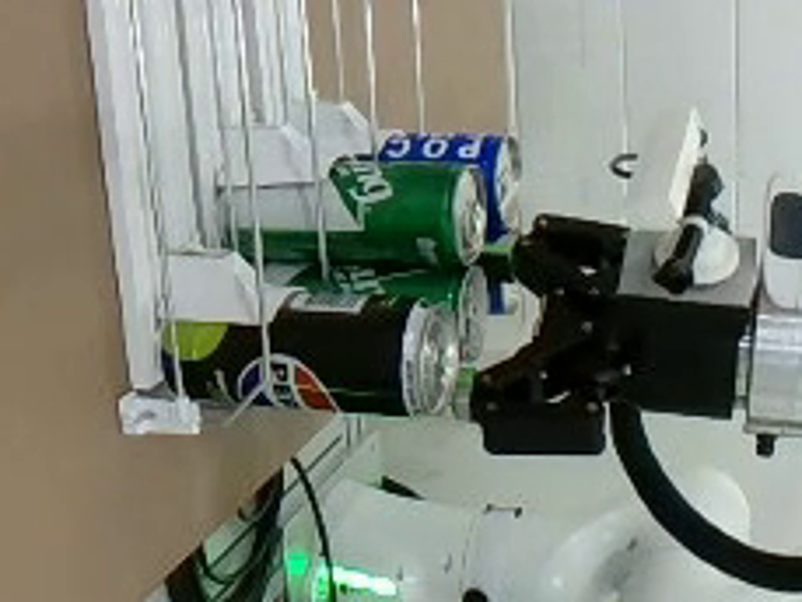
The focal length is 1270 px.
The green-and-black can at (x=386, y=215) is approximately 53 mm in width.
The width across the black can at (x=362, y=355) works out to 51 mm.
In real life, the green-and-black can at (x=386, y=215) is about 130 mm long.
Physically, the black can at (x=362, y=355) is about 137 mm in length.
